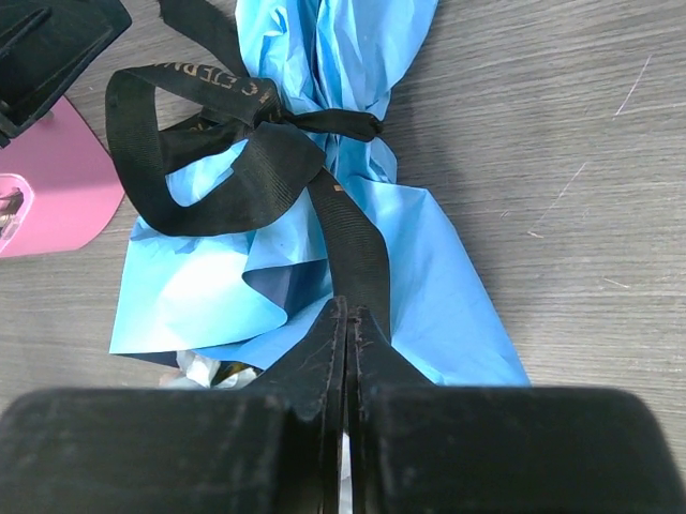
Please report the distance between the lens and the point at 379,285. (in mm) 168 millimetres
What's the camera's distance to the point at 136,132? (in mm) 226 millimetres
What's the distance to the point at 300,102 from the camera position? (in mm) 179 millimetres
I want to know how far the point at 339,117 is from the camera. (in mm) 183 millimetres
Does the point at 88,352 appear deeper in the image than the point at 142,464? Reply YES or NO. YES
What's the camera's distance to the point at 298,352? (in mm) 99 millimetres
